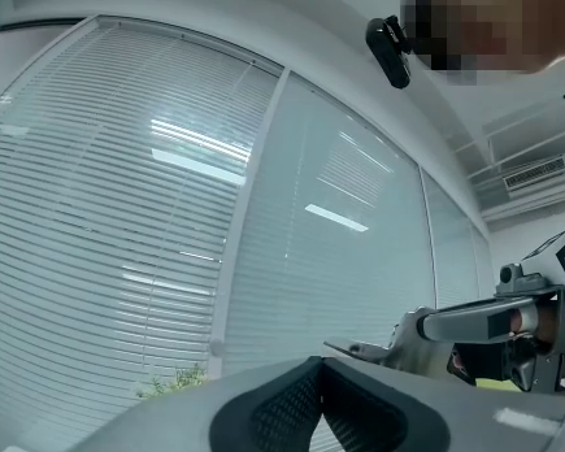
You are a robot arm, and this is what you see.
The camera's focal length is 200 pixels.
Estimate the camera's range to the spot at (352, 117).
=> 105 centimeters
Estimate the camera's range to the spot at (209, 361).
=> 38 centimeters
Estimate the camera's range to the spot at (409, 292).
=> 75 centimeters
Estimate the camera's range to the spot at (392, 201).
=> 92 centimeters
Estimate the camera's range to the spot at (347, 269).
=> 65 centimeters
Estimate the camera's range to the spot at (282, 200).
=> 64 centimeters
